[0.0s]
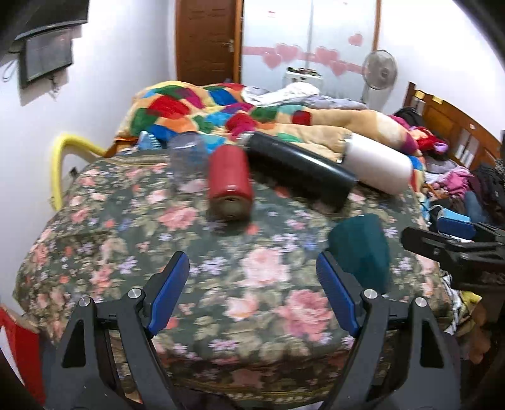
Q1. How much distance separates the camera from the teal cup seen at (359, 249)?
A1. 0.173 meters, roughly.

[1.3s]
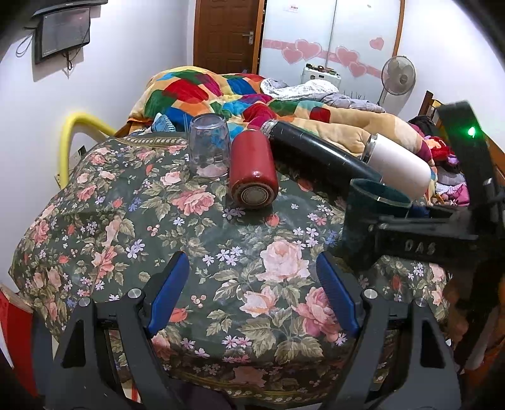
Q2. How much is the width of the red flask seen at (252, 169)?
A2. About 0.057 meters, judging by the image.

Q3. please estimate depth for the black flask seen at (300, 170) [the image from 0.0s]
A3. It's roughly 0.280 meters from the lens.

